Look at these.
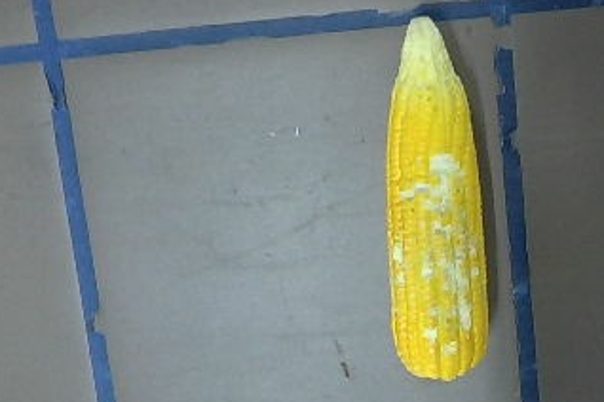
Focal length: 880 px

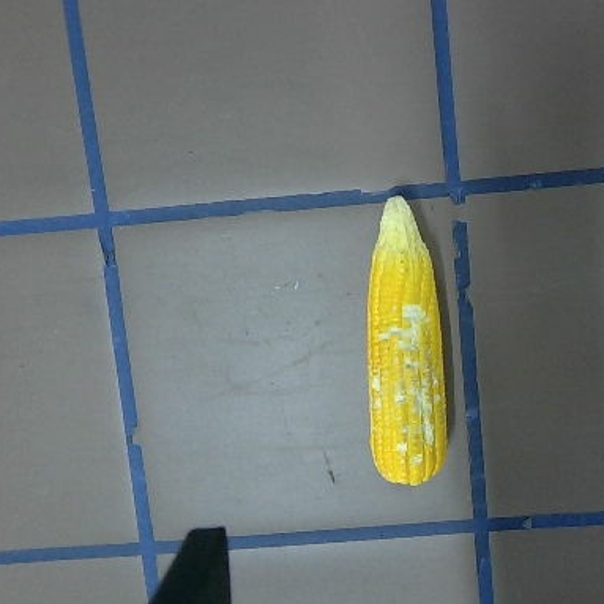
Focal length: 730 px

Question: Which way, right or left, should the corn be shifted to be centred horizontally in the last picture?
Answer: Left.

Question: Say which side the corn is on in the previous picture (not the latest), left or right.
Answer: Right.

